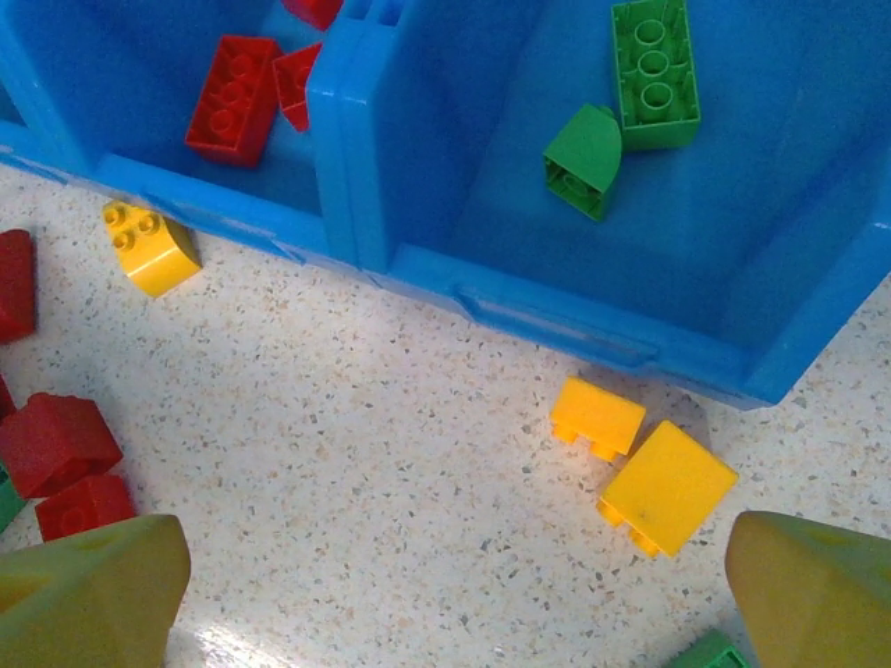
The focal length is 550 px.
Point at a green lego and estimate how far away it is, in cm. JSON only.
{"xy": [660, 112], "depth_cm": 23.1}
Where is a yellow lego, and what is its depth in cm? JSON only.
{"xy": [673, 483], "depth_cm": 19.4}
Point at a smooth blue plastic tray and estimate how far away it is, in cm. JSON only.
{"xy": [741, 244], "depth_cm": 23.4}
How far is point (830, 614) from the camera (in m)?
0.070
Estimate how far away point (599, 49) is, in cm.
26.5
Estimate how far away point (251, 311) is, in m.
0.279
